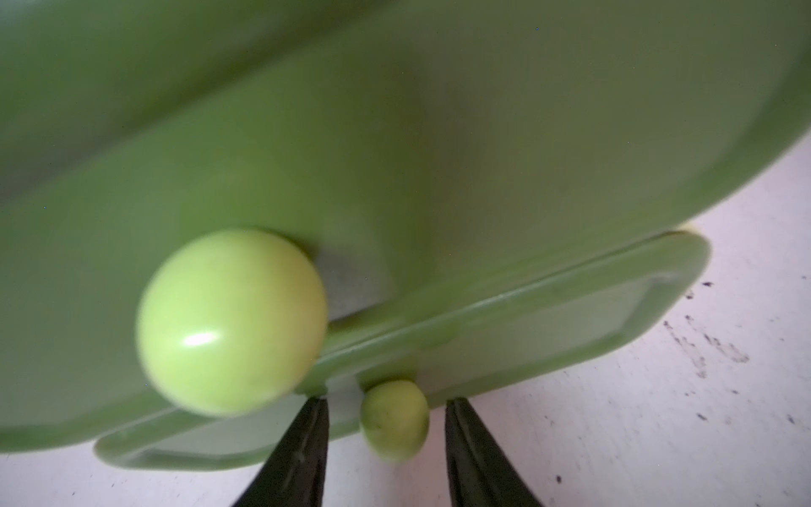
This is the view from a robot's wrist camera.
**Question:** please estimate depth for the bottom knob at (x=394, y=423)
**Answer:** 0.089 m.

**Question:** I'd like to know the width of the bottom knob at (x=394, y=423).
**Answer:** 0.023 m.

